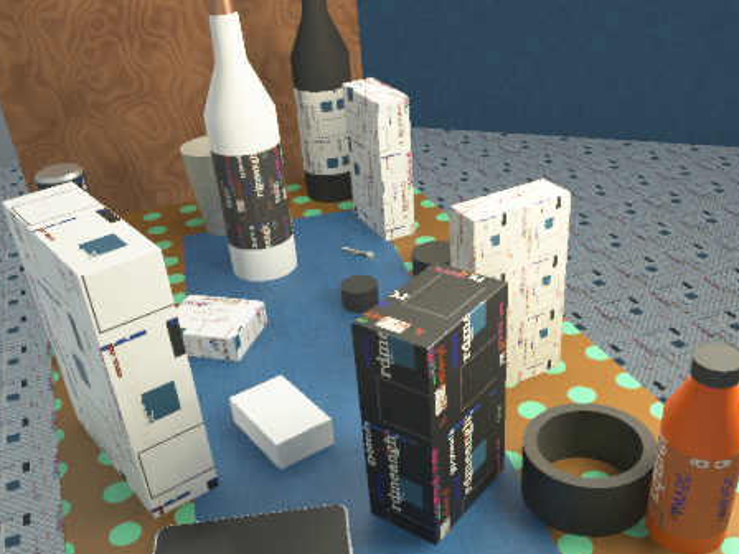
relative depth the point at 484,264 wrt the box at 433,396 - 5.8 inches.
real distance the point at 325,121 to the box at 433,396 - 25.1 inches.
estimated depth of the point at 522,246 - 26.3 inches.
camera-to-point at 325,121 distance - 42.3 inches.
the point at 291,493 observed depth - 24.7 inches.
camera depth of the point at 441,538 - 22.5 inches.
